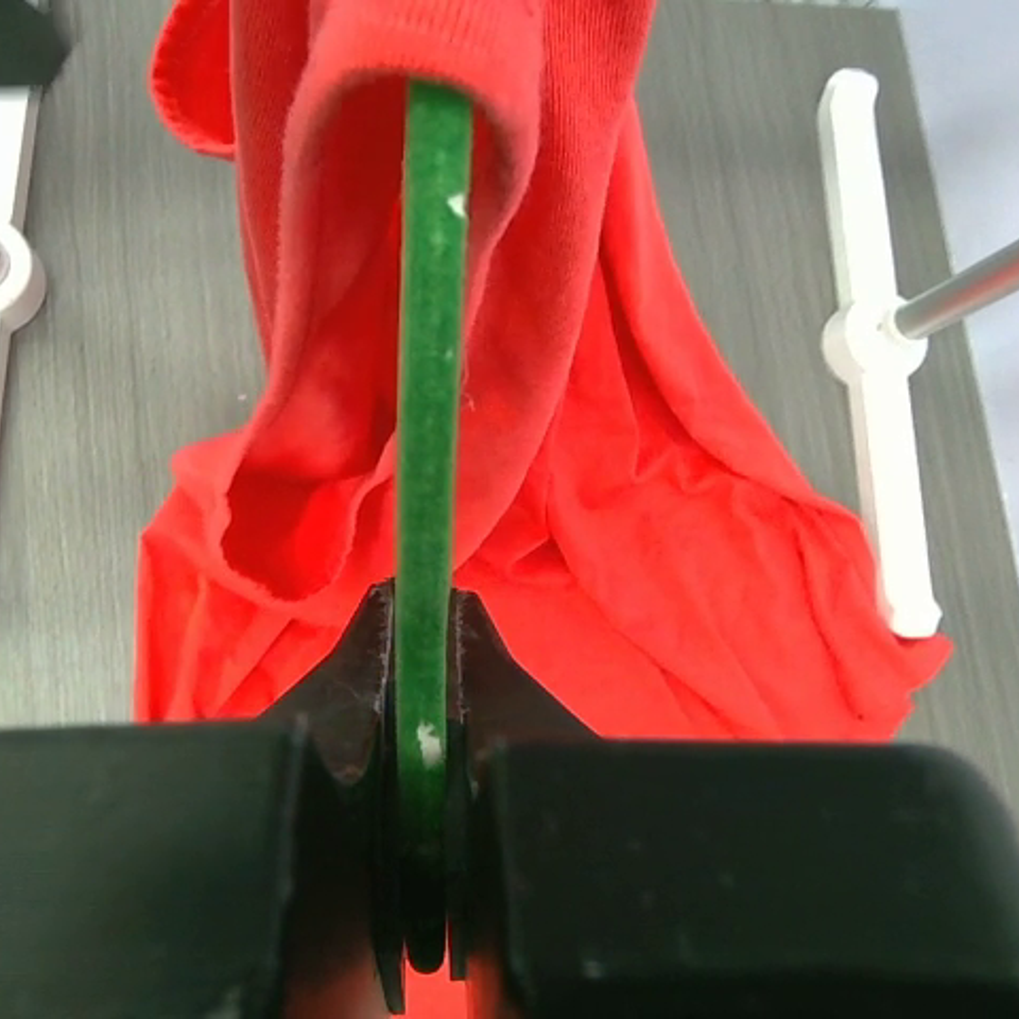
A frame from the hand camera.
**Question:** Given the green bar and the red fabric, return the one farther from the camera.
a. the green bar b. the red fabric
**Answer:** b

**Question:** What is the maximum extent of the green bar?
a. 0.041 metres b. 0.116 metres c. 0.069 metres
**Answer:** c

